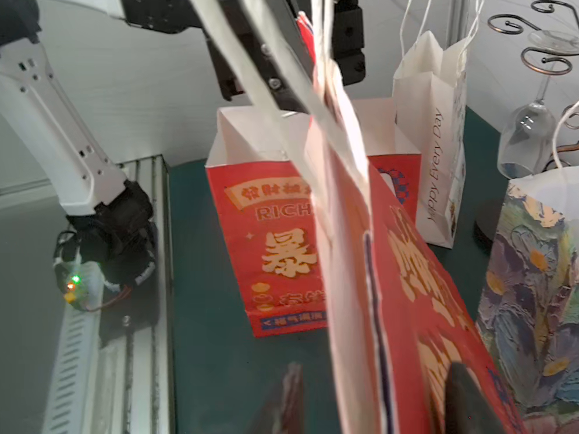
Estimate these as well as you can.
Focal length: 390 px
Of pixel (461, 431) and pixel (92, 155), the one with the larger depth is pixel (92, 155).
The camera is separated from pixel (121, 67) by 0.776 m.
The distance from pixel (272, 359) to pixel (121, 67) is 0.566 m.
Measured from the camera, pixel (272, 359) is 0.551 m away.
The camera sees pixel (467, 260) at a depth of 0.613 m.
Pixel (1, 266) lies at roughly 0.735 m from the camera.
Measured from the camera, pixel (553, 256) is 0.301 m away.
